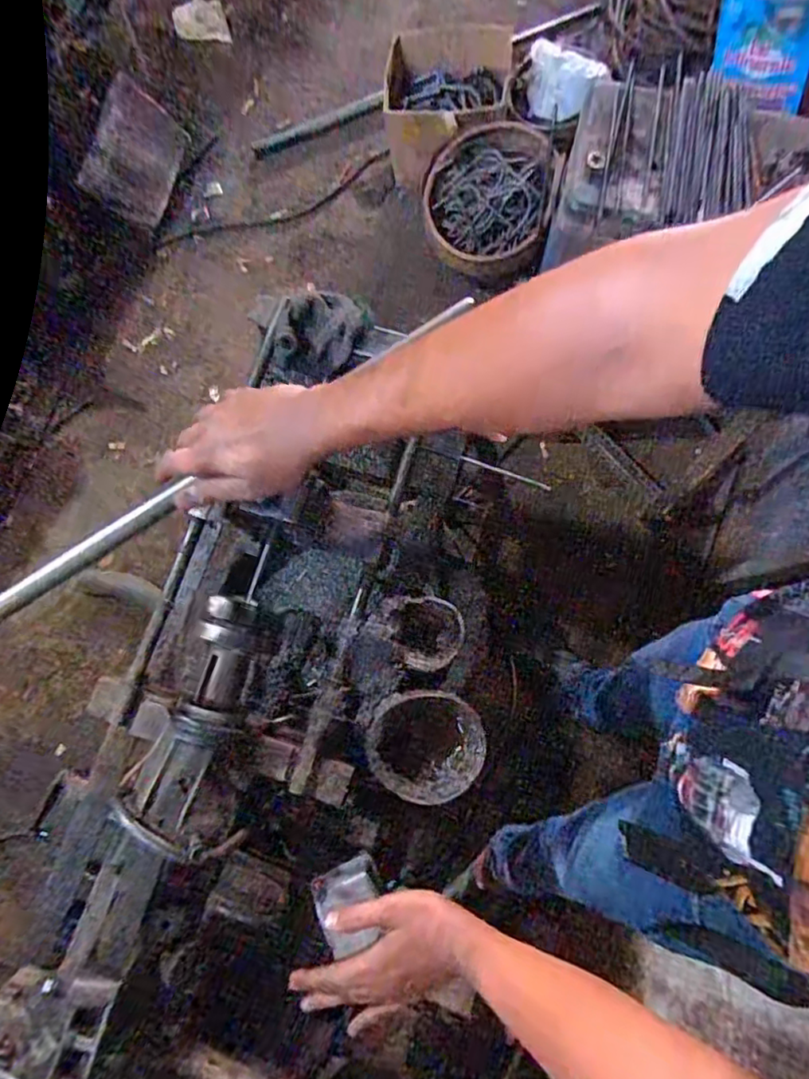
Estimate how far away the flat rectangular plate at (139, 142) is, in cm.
147.8
